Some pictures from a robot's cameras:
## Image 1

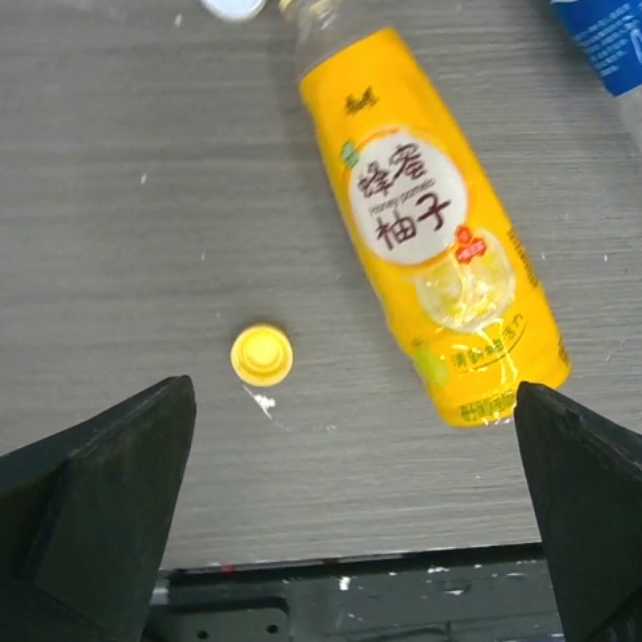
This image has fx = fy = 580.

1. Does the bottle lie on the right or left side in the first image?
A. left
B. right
B. right
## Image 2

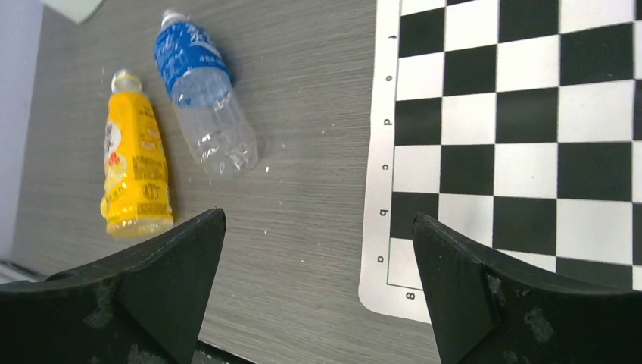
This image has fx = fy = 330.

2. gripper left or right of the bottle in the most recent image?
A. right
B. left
A. right
